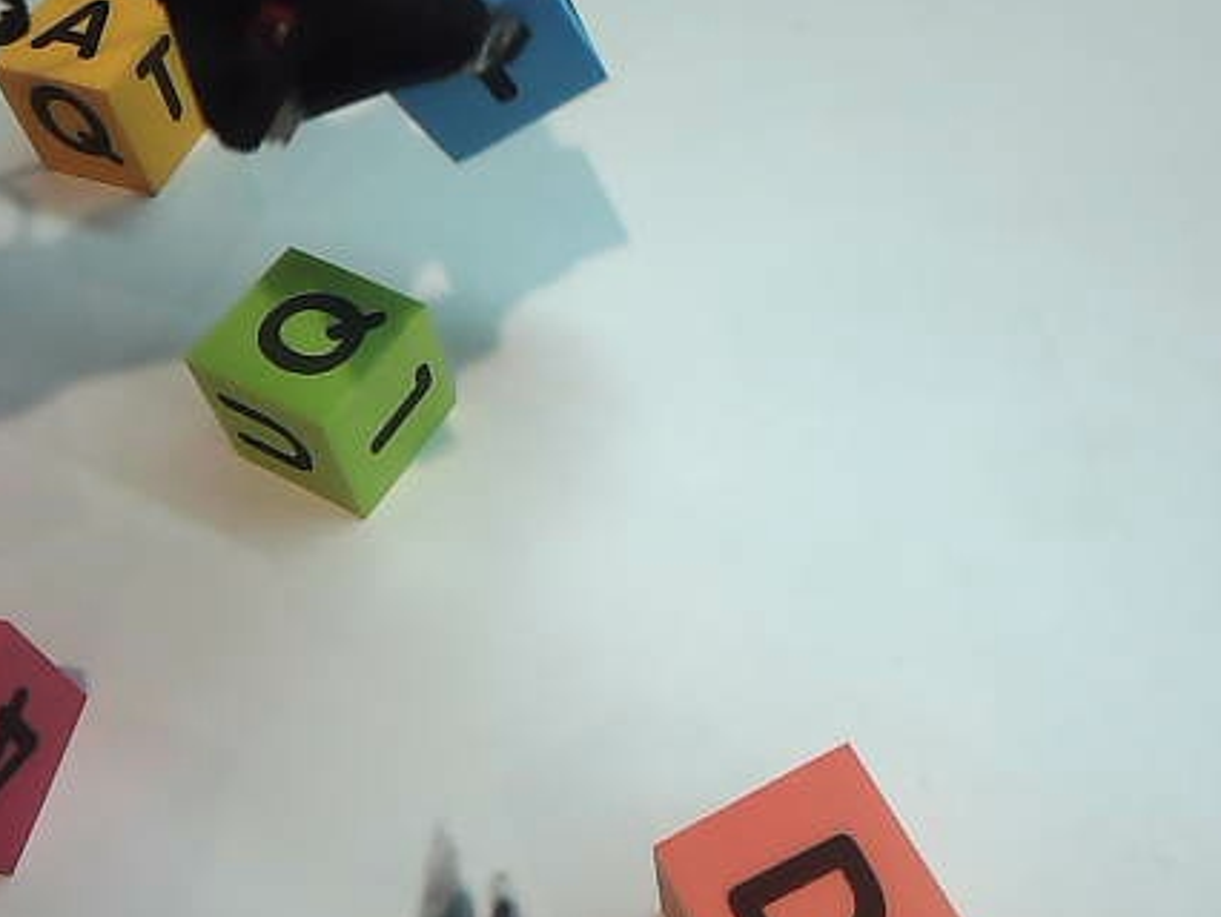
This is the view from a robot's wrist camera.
Input: If the yellow block near column 96, row 84 were shoved straight toward the lime-green block near column 325, row 376, which way would it slide in the camera's view, left or right?
Output: Right.
Input: If this photo were rotated 180 degrees, which side of the yellow block near column 96, row 84 would the lime-green block near column 325, row 376 be on: left or right?
Output: Left.
